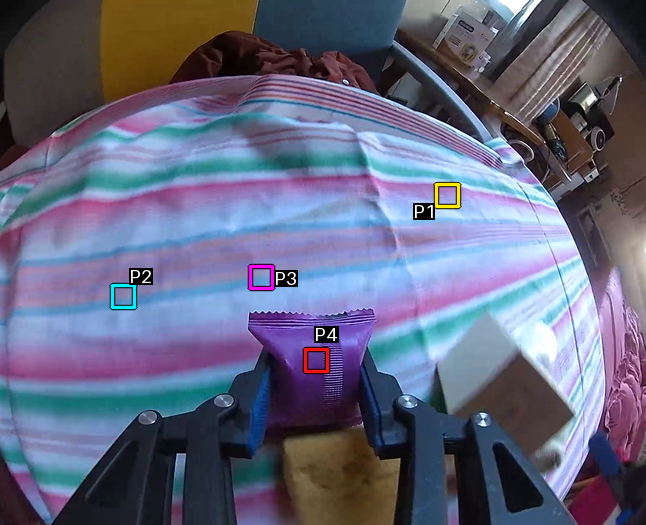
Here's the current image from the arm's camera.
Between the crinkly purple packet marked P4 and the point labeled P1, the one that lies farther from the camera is the point labeled P1.
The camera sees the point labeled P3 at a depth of 13.4 centimetres.
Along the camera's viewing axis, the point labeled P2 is 10.5 centimetres out.
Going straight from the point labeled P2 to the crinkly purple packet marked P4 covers 10.5 centimetres.
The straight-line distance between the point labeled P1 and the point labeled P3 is 18.7 centimetres.
